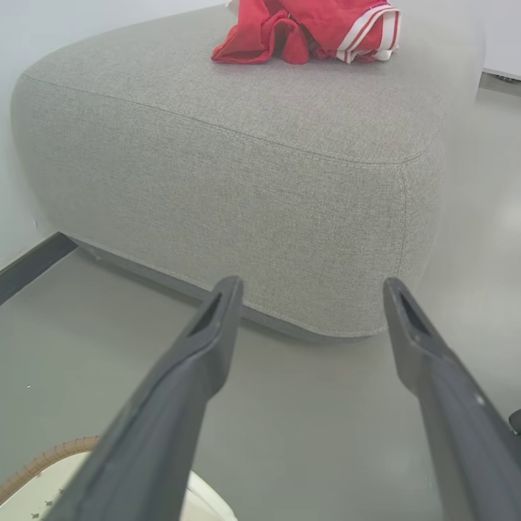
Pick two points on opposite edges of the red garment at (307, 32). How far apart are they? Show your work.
Physical size ~ 18.9 cm
Edges: (229, 32), (399, 32)
Size in the image = 399 - 229 = 170 px
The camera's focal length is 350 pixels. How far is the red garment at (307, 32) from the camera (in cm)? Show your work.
Distance = focal length * physical size / size in the image = 350 * 18.9 / 170 = 38.9 cm
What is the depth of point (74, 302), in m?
0.582
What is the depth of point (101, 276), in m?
0.621
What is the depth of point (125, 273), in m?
0.624
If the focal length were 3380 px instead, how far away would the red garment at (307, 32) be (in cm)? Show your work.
Distance = focal length * physical size / size in the image = 3380 * 18.9 / 170 = 375.8 cm
